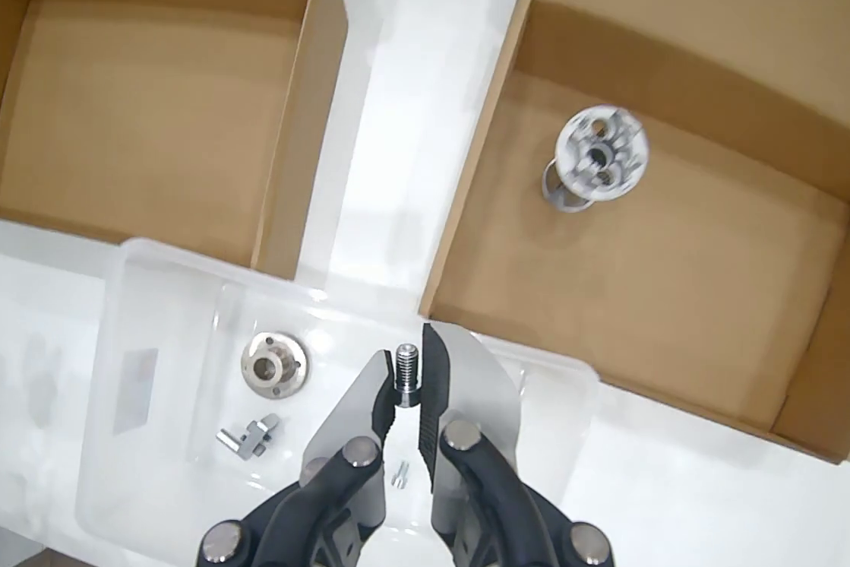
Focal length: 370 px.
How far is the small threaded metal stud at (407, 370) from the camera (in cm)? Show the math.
True size ≈ 2.1 cm
Edges: (407, 343), (407, 407)
Apparent size = 407 - 343 = 64 px
Distance = focal length × true size / apparent size = 370 × 2.1 / 64 = 12.1 cm
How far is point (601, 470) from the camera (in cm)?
30.8
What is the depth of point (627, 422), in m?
0.303
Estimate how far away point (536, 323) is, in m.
0.291
